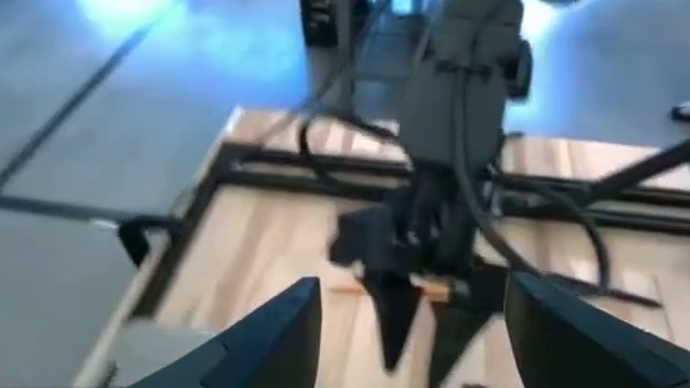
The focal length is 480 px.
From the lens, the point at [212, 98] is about 235.3 cm away.
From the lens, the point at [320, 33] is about 259.9 cm away.
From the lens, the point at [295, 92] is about 235.1 cm away.
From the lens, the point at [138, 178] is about 197.9 cm away.
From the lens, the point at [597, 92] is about 230.0 cm away.
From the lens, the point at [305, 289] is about 9.7 cm away.
